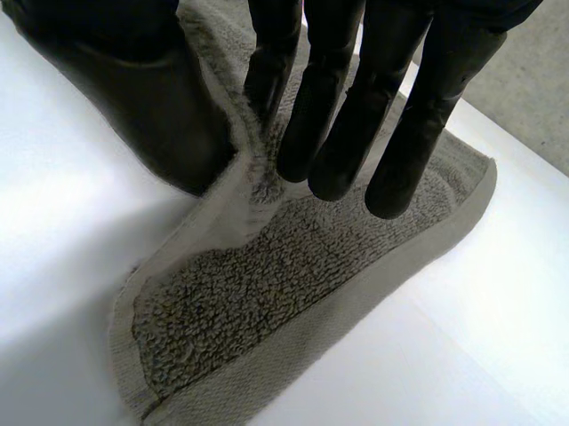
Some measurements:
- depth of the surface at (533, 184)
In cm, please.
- In this image, the depth of the surface at (533, 184) is roughly 44.4 centimeters.
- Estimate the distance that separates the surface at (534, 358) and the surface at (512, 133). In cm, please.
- The direct distance between the surface at (534, 358) and the surface at (512, 133) works out to 46.6 centimeters.
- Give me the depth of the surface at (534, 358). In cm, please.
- The surface at (534, 358) sits 24.3 centimeters from the camera.
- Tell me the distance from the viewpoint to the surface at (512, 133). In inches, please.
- The surface at (512, 133) has a depth from the camera of 23.0 inches.
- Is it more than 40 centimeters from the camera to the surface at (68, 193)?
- no
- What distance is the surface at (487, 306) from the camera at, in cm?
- Relative to the camera, the surface at (487, 306) sits at a depth of 25.4 centimeters.
